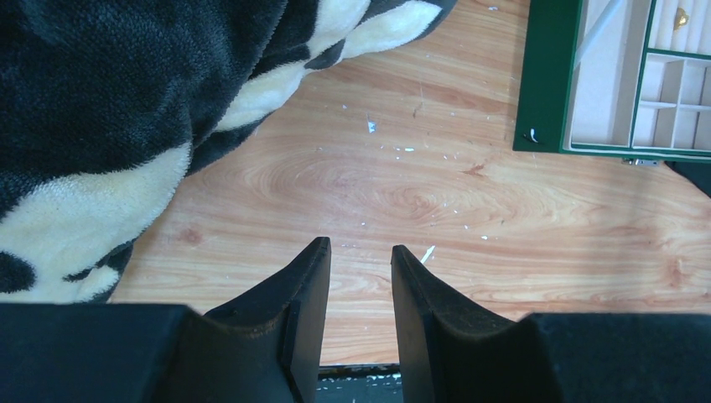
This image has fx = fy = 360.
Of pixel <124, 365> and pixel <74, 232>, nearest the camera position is pixel <124, 365>.
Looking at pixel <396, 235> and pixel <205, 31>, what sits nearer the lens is pixel <205, 31>.
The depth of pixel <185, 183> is 10.9 inches.
